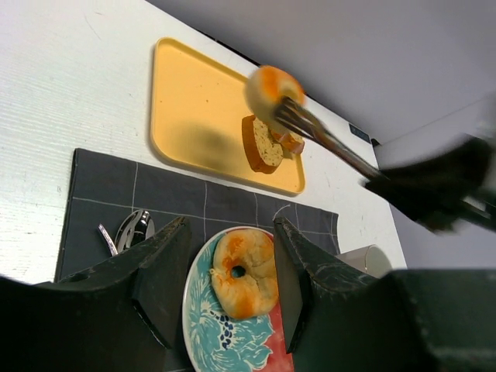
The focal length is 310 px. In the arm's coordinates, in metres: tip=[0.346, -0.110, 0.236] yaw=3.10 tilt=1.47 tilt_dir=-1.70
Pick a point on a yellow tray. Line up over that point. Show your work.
Yellow tray: at (198, 106)
Spot straight below the gripper: (92, 295)
Gap right in the picture ≈ 0.080 m
Gap up in the picture ≈ 0.296 m
Picture right, in the arm's axes = (cos(yaw), sin(yaw)) = (cos(3.10), sin(3.10)) = (-0.999, 0.042)
Picture up, in the arm's axes = (-sin(yaw), cos(yaw)) = (-0.042, -0.999)
Move = gap right * picture right + gap up * picture up = 0.080 * (-0.999, 0.042) + 0.296 * (-0.042, -0.999) = (-0.092, -0.292) m
New position = tip + move = (0.346, -0.110) + (-0.092, -0.292) = (0.254, -0.402) m
Length of the move = sqrt((-0.092)^2 + (-0.292)^2) = 0.306 m
Lined up before moving (within 0.02 m)? 0.306 >= 0.02, so no
